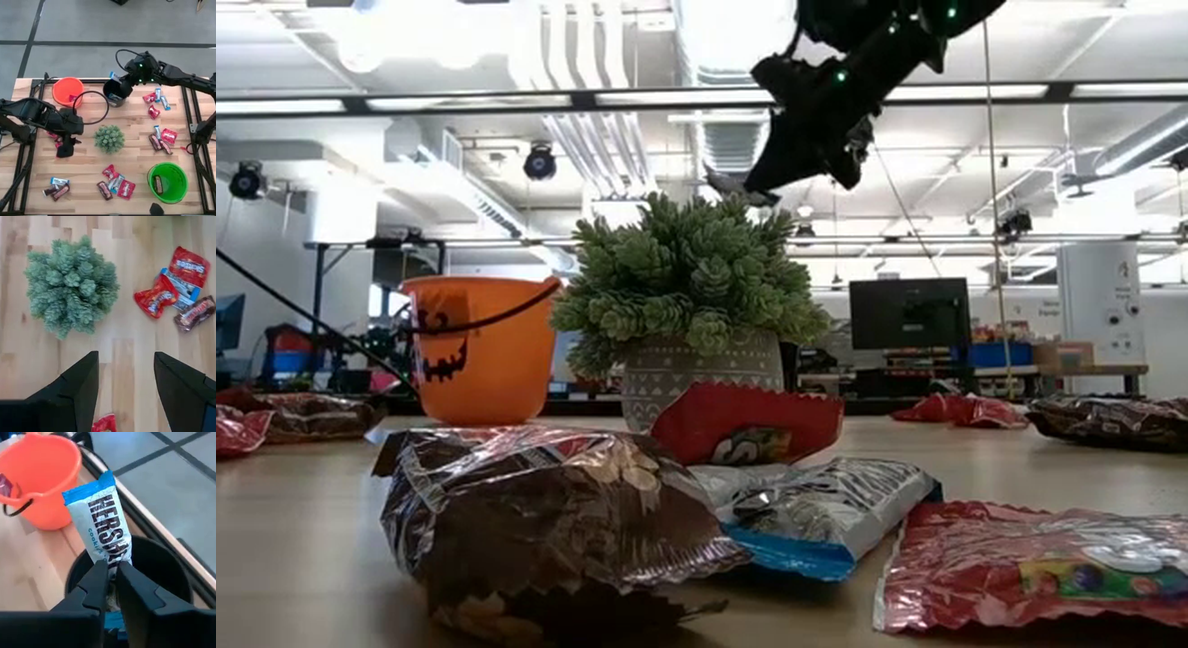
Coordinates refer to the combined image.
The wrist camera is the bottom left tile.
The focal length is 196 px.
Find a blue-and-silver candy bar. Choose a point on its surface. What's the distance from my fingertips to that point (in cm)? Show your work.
Where the fingertips would meet: at (116, 571), depth ≈ 10.9 cm
Blue-and-silver candy bar: at (103, 516), depth ≈ 9.9 cm
Forward = object depth - fingertip depth = 9.9 - 10.9 = -1.0 cm
Right of the fingertips ≈ -0.7 cm
Down from the fingertips ≈ -3.0 cm
Distance = √(forward² + right² + down²) = √((-1.0)² + (-0.7)² + (-3.0)²) = 3.2 cm
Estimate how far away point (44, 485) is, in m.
0.441
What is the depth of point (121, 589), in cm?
9.5
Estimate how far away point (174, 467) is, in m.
1.648
